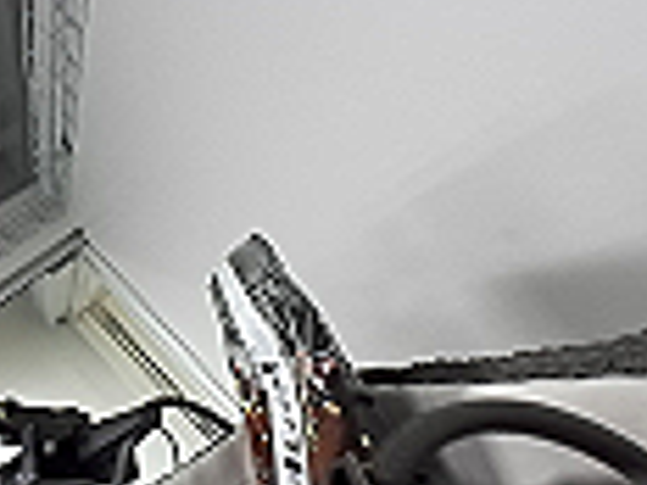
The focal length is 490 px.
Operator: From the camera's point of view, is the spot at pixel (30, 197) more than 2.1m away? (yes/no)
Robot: no
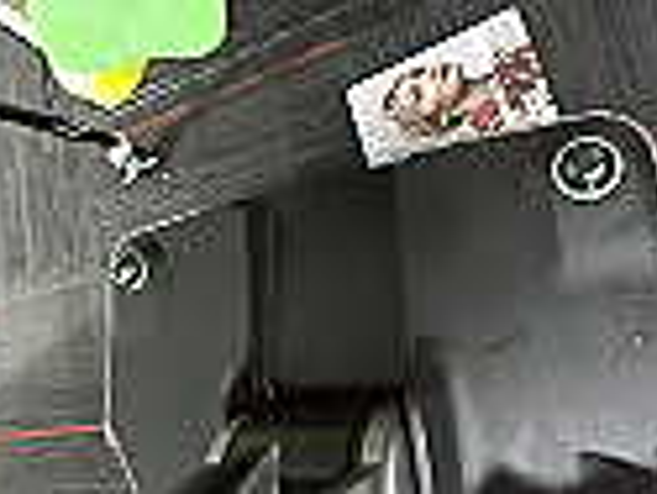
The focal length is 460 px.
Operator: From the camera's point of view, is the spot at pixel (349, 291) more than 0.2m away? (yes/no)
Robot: yes
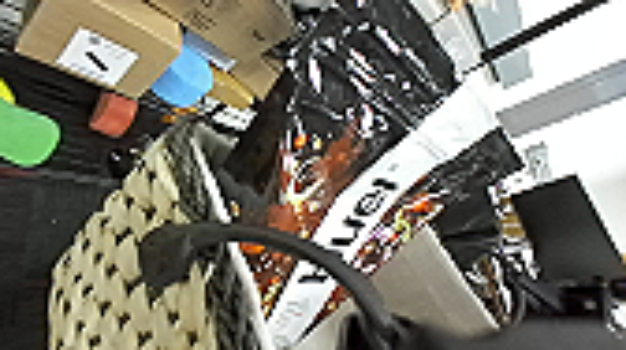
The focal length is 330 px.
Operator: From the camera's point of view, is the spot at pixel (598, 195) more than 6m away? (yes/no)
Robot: no
